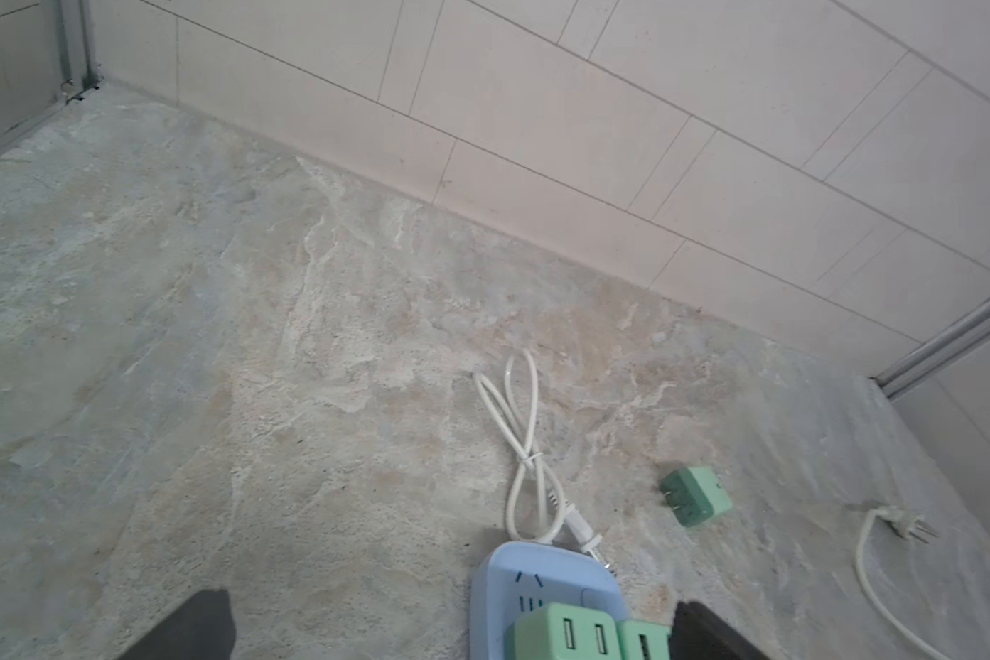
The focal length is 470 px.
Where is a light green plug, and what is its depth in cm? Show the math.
Pixel: (568, 653)
Opposite edges: (513, 646), (619, 646)
Size in the image = 619 - 513 = 106 px
True size ≈ 5.2 cm
Depth = focal length × true size / size in the image = 470 × 5.2 / 106 = 23.1 cm
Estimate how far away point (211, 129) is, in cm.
50.7
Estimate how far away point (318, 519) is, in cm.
29.4
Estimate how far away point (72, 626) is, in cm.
22.0
